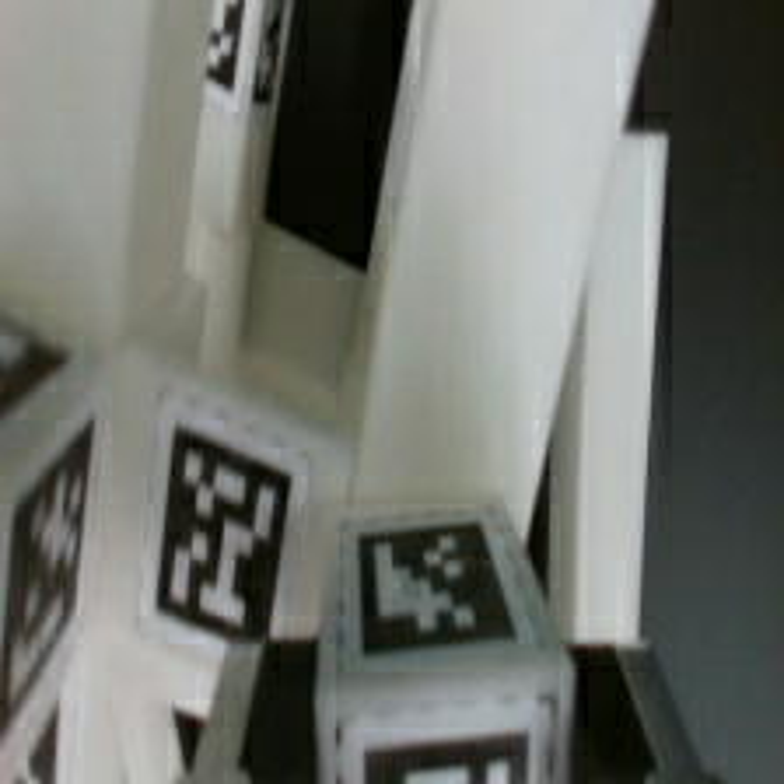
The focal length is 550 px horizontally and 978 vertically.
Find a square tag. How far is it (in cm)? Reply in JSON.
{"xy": [229, 498], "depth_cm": 9.4}
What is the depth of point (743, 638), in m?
0.217
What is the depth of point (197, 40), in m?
0.103
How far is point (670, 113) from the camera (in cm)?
18.5
